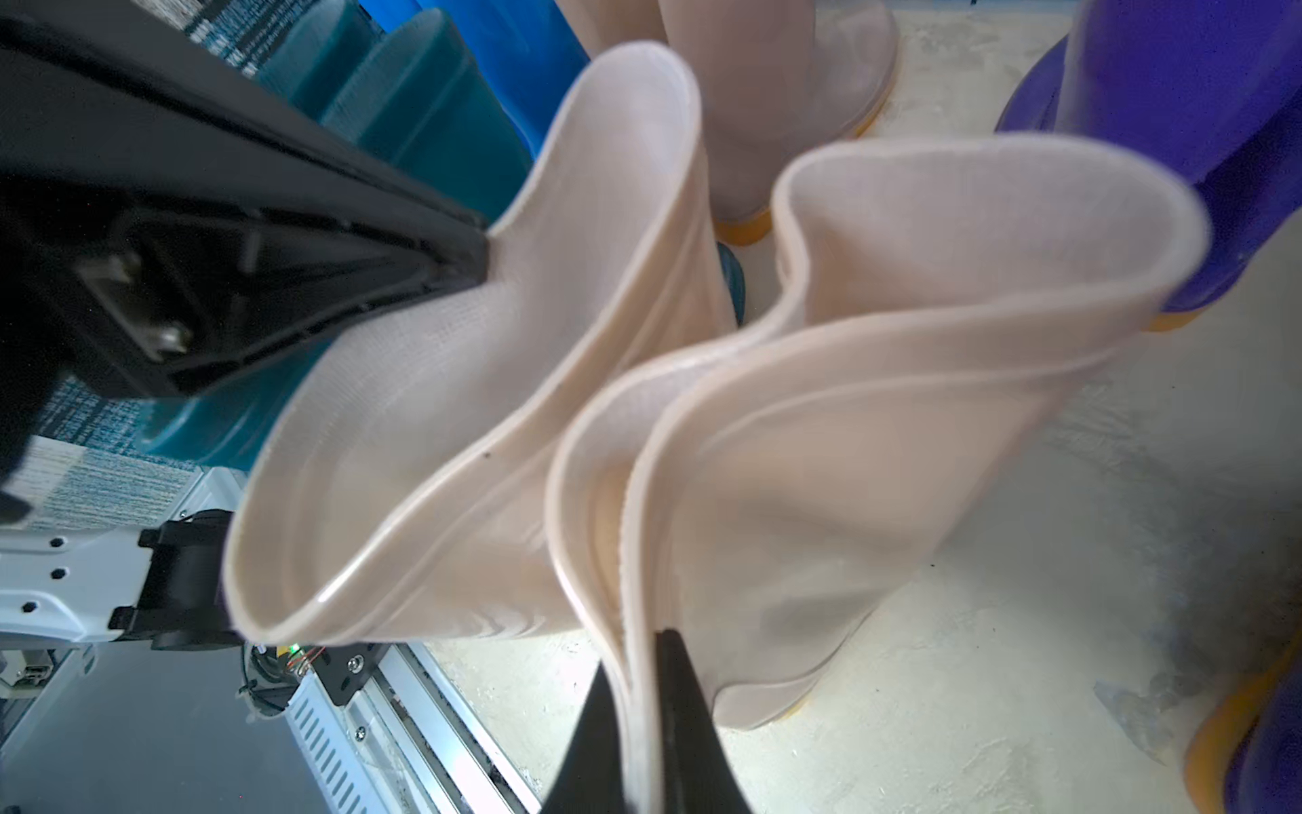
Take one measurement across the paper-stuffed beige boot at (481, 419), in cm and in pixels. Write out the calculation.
Actual size: about 16.8 cm
Endpoints: (363, 640), (677, 57)
Apparent size = sqrt((677 - 363)^2 + (640 - 57)^2) = 662 px
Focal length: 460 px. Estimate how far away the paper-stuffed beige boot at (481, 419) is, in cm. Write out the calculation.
Depth = focal length * actual size / apparent size = 460 * 16.8 / 662 = 11.7 cm
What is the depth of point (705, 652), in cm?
14.7
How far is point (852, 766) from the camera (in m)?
0.265
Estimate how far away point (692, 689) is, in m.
0.077
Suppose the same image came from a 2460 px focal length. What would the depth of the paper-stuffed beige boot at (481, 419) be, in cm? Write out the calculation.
Depth = focal length * actual size / apparent size = 2460 * 16.8 / 662 = 62.4 cm
